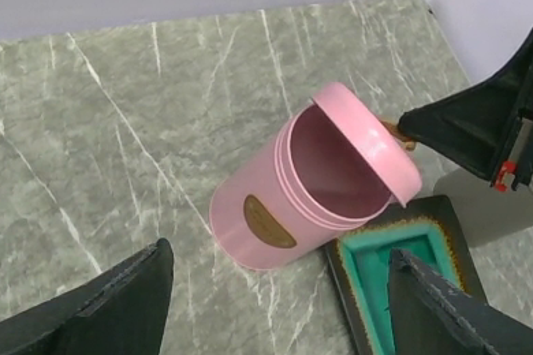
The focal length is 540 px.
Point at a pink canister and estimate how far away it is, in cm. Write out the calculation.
Pixel: (331, 171)
Endpoints: (265, 146), (345, 232)
Size in pixels = sqrt((345 - 265)^2 + (232 - 146)^2) = 117 px
True size ≈ 9.2 cm
Distance from the camera = focal length * true size / size in pixels = 540 * 9.2 / 117 = 42.5 cm
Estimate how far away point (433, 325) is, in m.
0.098
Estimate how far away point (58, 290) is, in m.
0.429
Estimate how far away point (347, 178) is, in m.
0.415
